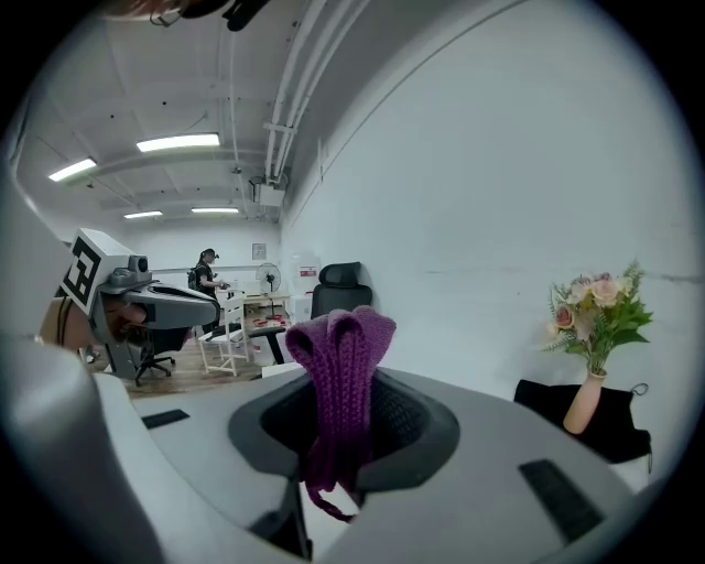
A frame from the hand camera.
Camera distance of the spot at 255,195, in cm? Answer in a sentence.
From the viewpoint of this photo, the spot at 255,195 is 285.2 cm away.
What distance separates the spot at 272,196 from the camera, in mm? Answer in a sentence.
The depth of the spot at 272,196 is 2923 mm.
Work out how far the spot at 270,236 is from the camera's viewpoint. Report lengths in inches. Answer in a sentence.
The distance from the camera to the spot at 270,236 is 162.7 in.
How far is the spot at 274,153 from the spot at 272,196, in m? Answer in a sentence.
The 3D distance between the spot at 274,153 and the spot at 272,196 comes to 1.193 m.
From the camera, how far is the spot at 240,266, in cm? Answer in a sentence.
The distance between the lens and the spot at 240,266 is 395.1 cm.
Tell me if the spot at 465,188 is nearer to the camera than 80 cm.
yes
